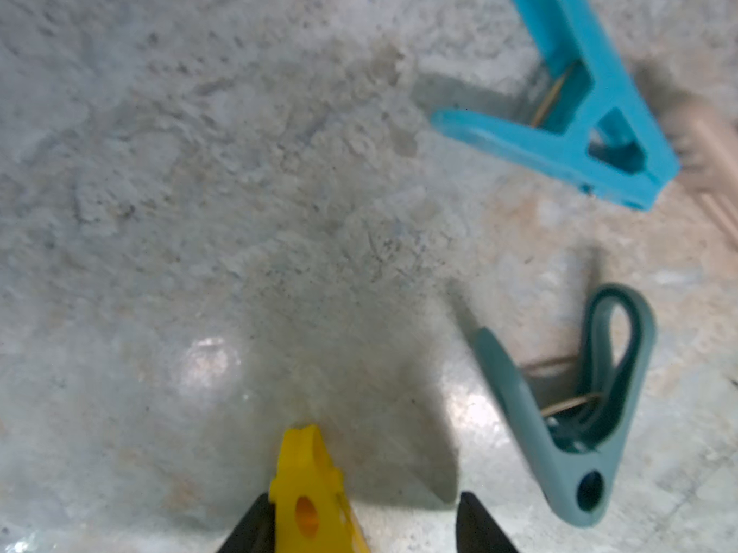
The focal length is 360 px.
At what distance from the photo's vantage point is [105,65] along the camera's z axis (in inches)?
2.61

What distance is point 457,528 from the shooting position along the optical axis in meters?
0.091

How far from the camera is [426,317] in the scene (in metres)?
0.083

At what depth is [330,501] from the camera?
7.7 centimetres

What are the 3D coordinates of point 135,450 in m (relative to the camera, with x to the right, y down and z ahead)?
(-0.056, 0.039, 0.084)

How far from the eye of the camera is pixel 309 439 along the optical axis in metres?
0.081

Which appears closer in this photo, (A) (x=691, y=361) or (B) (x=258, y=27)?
(B) (x=258, y=27)

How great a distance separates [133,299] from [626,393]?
0.104m

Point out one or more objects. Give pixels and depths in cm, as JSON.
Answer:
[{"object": "grey-teal pin", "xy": [567, 419], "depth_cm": 8.6}, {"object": "blue pin", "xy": [579, 131], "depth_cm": 6.7}, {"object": "yellow pin", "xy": [311, 522], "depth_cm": 8.1}]

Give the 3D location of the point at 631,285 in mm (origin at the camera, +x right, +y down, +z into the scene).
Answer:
(61, 2, 85)

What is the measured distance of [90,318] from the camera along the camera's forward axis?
0.076 meters

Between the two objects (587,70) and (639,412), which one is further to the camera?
(639,412)

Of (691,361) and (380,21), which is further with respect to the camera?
(691,361)

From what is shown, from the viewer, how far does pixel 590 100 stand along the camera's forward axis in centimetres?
6.6

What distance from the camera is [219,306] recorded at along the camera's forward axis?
78 millimetres

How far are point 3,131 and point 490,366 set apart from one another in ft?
0.329

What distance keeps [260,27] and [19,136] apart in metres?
0.048
